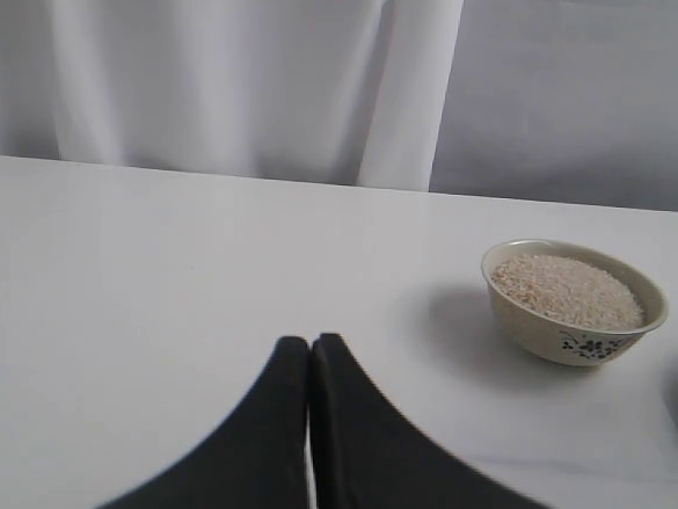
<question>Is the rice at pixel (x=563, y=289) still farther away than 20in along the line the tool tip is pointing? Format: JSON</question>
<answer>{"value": false}</answer>
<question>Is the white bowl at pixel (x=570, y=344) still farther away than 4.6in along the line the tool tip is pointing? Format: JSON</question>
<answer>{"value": true}</answer>
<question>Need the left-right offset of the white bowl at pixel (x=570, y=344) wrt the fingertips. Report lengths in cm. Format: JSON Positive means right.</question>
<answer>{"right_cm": 17.5}</answer>
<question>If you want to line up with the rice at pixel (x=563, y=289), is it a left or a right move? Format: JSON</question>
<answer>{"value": "right"}</answer>
